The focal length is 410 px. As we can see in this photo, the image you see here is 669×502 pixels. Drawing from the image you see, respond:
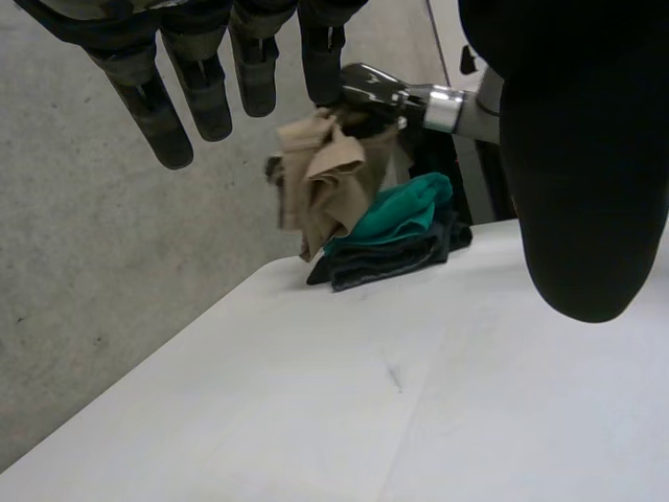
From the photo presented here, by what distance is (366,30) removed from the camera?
1668 mm

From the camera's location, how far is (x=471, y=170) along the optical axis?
1712 millimetres

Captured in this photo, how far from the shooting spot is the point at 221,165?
3.106ft

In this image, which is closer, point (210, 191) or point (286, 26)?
point (210, 191)

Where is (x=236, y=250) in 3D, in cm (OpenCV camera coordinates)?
(-23.0, -1.0, 95.6)

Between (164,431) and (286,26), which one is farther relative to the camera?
(286,26)

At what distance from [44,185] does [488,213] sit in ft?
5.197

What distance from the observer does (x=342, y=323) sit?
23.02 inches

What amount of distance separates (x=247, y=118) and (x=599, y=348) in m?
0.917

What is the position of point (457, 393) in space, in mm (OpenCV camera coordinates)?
(114, 130, 382)

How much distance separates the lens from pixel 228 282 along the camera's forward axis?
3.029ft

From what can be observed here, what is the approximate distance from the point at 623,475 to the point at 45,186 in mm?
782

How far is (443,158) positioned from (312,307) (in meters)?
1.431

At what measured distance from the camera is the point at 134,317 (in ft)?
2.399

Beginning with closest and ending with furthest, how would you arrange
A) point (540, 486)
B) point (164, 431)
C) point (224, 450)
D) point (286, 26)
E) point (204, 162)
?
point (540, 486), point (224, 450), point (164, 431), point (204, 162), point (286, 26)

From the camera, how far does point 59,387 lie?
0.619 metres

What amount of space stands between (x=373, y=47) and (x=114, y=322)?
150.6 cm

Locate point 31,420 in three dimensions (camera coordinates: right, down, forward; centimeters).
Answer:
(-43.8, 24.0, 58.7)

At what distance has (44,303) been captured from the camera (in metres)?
0.617

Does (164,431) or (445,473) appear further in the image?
(164,431)

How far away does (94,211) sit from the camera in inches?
27.40

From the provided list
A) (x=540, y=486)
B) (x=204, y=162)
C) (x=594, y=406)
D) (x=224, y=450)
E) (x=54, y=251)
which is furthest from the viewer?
(x=204, y=162)

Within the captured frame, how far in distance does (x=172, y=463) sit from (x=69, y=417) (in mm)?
308
